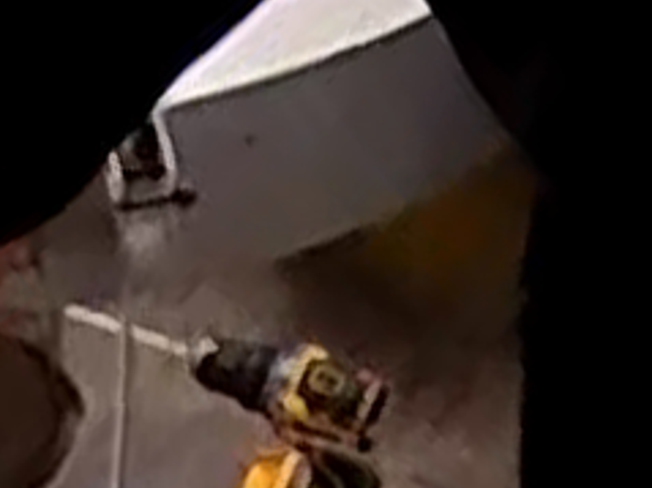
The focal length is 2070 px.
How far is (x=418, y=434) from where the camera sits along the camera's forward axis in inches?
66.37

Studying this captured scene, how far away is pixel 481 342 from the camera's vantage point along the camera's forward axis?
1.735 metres

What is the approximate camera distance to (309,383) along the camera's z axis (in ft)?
4.775

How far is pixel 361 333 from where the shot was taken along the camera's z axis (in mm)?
1624

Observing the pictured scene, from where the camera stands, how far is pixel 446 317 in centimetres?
170.1

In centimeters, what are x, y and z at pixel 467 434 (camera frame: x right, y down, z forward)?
(11.8, 15.9, 171.5)

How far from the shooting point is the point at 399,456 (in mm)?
1669

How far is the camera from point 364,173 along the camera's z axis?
714mm

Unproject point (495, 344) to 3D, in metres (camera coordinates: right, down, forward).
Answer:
(0.143, 0.085, 1.744)

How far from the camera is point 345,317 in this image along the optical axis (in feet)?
5.235

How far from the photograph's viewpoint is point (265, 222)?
709 mm
